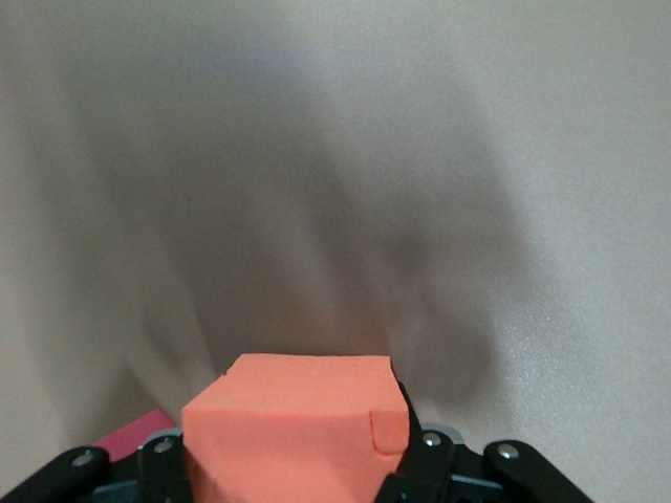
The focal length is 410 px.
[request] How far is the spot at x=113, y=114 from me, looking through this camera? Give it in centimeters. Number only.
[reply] 18.4
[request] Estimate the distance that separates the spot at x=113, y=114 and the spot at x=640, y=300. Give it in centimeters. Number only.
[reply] 22.6
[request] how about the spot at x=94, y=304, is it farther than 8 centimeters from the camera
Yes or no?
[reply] yes
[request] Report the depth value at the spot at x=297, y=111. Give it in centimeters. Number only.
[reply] 16.5
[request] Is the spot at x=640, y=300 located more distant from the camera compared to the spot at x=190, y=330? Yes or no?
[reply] no
